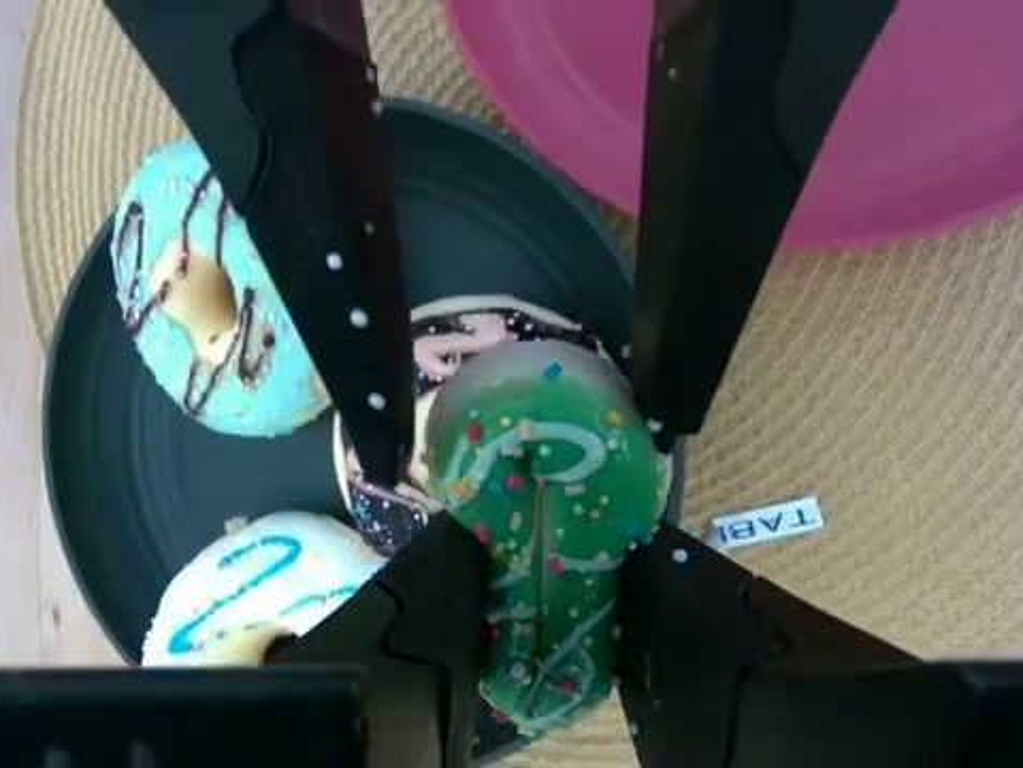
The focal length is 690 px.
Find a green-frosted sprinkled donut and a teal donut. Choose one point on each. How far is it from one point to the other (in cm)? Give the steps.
Green-frosted sprinkled donut: pixel (550, 470), depth ≈ 7.9 cm
Teal donut: pixel (203, 312), depth ≈ 19.3 cm
Gap in the image plane ≈ 8.9 cm
Depth gap = 19.3 - 7.9 = 11.4 cm
Distance = √(gap in the image plane² + depth gap²) = √(8.9² + 11.4²) = 14.5 cm
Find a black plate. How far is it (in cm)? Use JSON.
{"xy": [152, 478], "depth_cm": 23.0}
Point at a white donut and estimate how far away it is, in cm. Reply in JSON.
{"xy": [271, 579], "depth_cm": 19.1}
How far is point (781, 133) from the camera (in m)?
0.06
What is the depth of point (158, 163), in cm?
18.1
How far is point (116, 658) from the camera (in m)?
0.25
